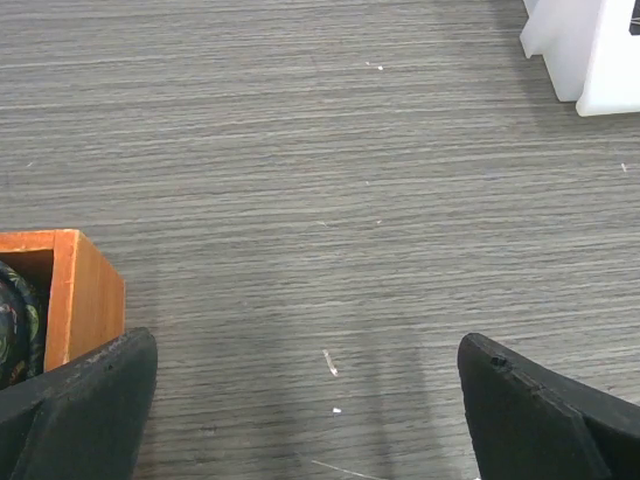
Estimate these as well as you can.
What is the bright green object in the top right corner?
It's white, not green.
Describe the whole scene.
A grey, wood-grain surface with some small pale marks fills most of the view. An orange-brown box with something dark inside is at the left edge, and part of a white object shows in the top right corner. Two dark gripper fingers reach in from the bottom corners.
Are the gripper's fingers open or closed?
Open, with a wide gap.
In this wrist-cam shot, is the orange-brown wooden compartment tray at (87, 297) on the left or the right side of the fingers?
For the orange-brown wooden compartment tray at (87, 297), it's left.
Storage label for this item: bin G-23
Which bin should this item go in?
Bin G-23
